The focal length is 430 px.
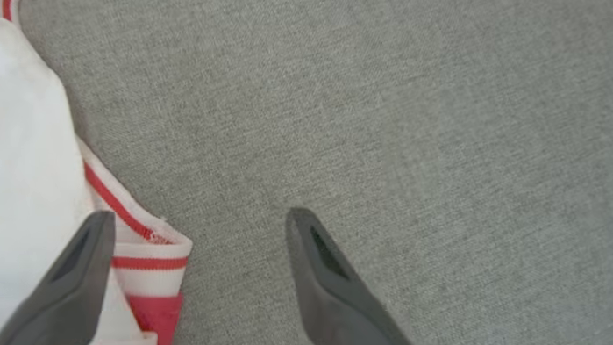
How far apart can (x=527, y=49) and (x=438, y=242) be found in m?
0.086

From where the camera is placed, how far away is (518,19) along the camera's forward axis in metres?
0.192

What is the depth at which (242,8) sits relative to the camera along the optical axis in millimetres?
171

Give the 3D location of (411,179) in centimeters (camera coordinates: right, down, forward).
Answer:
(3.7, 0.3, 16.5)

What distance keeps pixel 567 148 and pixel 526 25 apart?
5.1 cm

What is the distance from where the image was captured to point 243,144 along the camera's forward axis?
15.6cm

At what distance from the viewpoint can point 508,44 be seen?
0.616ft

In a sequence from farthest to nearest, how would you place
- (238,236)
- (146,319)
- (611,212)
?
(611,212), (238,236), (146,319)

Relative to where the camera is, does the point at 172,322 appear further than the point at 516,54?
No

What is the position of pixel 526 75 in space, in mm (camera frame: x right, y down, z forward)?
(82, -36, 185)

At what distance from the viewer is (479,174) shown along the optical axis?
0.170m

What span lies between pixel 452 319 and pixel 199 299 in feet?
0.286

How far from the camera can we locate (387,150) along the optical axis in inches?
6.51

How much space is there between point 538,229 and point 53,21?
0.196 m

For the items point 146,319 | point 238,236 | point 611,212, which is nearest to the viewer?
point 146,319

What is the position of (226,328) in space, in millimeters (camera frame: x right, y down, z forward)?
(-27, 53, 141)

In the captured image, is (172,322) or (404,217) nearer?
(172,322)

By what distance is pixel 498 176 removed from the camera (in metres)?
0.171

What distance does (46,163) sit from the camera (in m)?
0.129

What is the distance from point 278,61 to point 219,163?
0.150ft

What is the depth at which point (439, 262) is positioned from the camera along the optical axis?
15.9cm

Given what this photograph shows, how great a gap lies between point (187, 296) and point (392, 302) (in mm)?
71

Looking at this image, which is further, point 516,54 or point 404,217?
point 516,54
